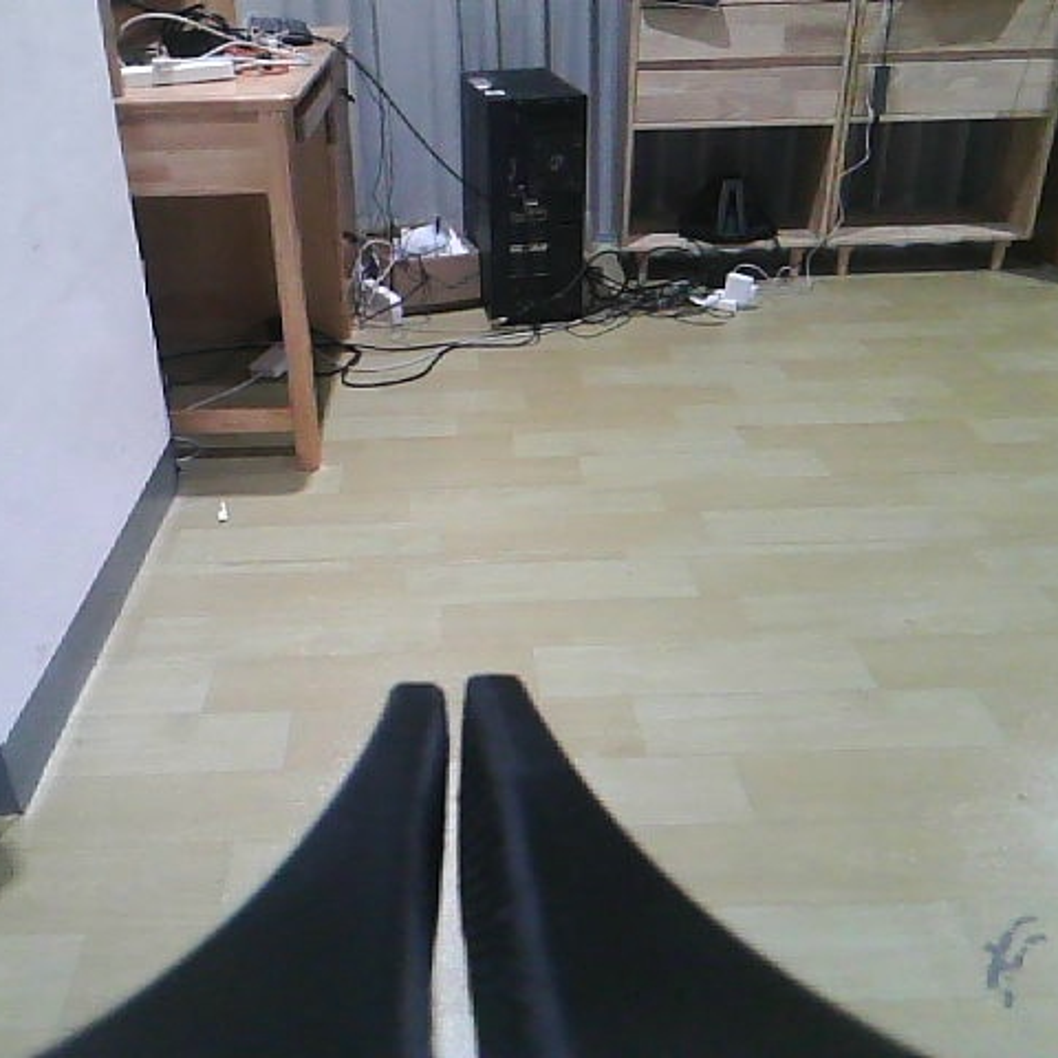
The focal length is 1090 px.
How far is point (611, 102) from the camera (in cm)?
334.8
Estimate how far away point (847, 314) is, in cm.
301.4
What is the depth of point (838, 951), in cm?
118.5
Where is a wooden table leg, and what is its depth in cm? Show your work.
Position in the image: (283, 126)
Endpoints: (275, 115), (308, 468)
Apparent size = √((308 - 275)² + (468 - 115)²) = 355 px
True size ≈ 70.1 cm
Distance = focal length · true size / apparent size = 1090 · 70.1 / 355 = 215.2 cm
